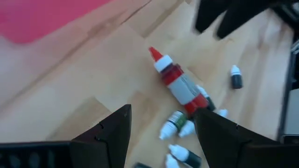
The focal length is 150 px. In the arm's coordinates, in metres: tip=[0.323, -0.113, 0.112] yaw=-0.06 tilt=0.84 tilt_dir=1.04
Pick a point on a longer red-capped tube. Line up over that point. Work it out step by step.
Longer red-capped tube: at (180, 84)
Going straight down, the gripper lands at: (122, 126)
Gap right in the picture ≈ 0.068 m
Gap up in the picture ≈ 0.058 m
Picture right, in the arm's axes = (cos(yaw), sin(yaw)) = (cos(-0.06), sin(-0.06)) = (0.998, -0.060)
Picture up, in the arm's axes = (-sin(yaw), cos(yaw)) = (0.060, 0.998)
Move = gap right × picture right + gap up × picture up = 0.068 × (0.998, -0.060) + 0.058 × (0.060, 0.998) = (0.071, 0.054) m
Target = tip + move = (0.323, -0.113) + (0.071, 0.054) = (0.394, -0.059) m
Distance to move = √(0.071² + 0.054²) = 0.089 m
Lined up before moving (within 0.02 m)? 0.089 ≥ 0.02, so no
